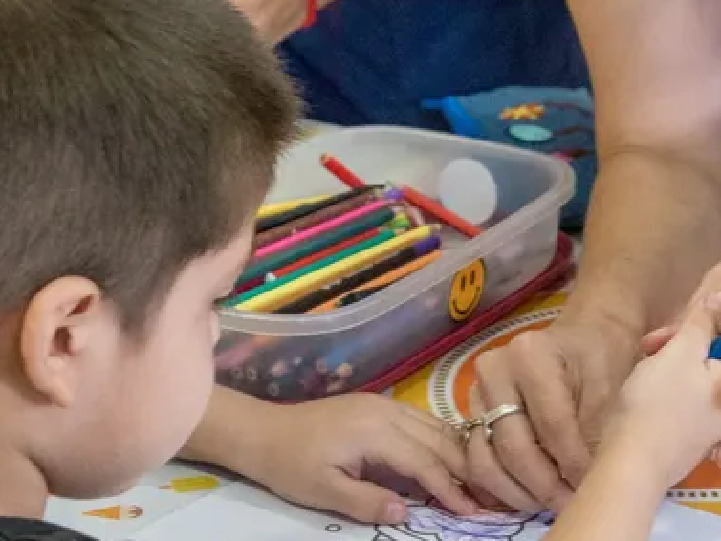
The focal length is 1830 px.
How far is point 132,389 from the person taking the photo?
746mm

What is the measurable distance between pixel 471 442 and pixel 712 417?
118 millimetres

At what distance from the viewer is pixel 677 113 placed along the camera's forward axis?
3.90ft

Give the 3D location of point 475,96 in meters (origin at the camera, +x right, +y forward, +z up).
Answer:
(0.08, 1.38, 0.13)

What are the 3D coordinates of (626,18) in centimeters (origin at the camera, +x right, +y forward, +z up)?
(17, 118, 16)

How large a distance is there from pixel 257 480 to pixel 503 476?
123 mm

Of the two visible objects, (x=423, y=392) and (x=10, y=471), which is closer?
(x=10, y=471)

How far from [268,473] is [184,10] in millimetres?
278

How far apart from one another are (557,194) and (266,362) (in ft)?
0.81

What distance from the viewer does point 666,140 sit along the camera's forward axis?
119cm

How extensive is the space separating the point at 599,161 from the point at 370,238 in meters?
0.19

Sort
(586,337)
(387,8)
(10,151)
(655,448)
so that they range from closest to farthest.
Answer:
(10,151)
(655,448)
(586,337)
(387,8)

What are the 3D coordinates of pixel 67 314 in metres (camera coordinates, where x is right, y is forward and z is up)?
(-0.11, 0.70, -0.02)

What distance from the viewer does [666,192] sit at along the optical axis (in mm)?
1147

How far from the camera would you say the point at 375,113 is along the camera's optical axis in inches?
60.0

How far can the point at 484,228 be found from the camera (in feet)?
3.89

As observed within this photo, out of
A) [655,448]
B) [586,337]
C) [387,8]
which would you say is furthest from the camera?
[387,8]

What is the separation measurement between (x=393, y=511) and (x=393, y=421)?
53 millimetres

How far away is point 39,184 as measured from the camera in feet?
2.25

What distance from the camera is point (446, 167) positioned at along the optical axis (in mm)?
1234

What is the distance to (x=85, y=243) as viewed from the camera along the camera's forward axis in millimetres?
700

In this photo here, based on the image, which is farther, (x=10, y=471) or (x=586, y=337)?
(x=586, y=337)
